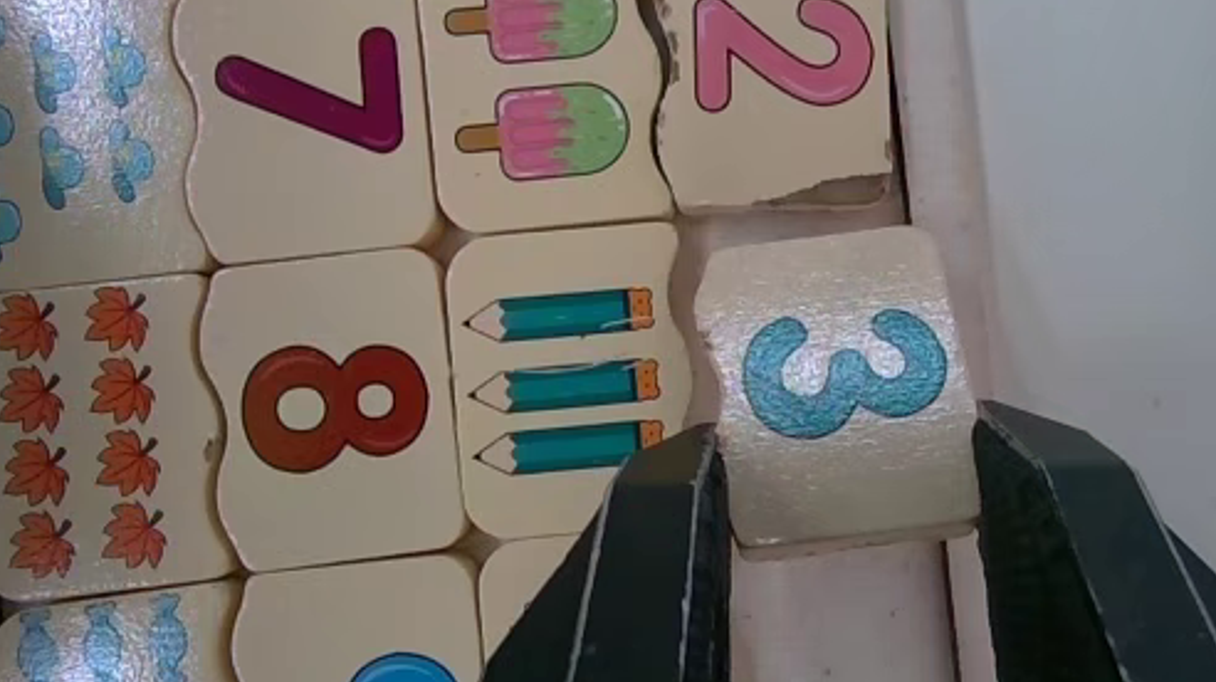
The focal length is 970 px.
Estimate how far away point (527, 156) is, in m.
0.11
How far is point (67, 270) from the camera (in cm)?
11.1
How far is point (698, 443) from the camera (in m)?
0.09
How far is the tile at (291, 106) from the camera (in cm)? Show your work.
Real span ≈ 2.6 cm
Endpoints: (198, 116), (421, 93)
Span in pixels = √((421 - 198)² + (116 - 93)²) = 224 px
Depth = focal length × real span / span in pixels = 970 × 2.6 / 224 = 11.3 cm
